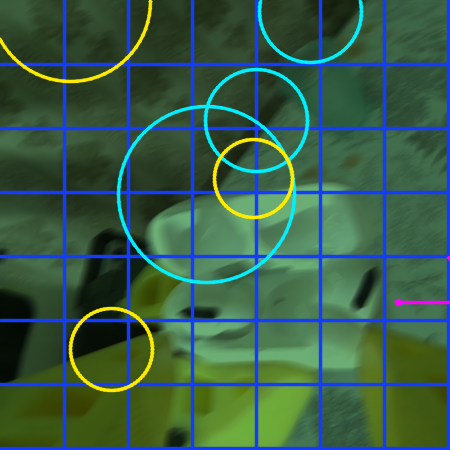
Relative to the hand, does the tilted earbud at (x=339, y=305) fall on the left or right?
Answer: right
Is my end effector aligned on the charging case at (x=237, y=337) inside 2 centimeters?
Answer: yes
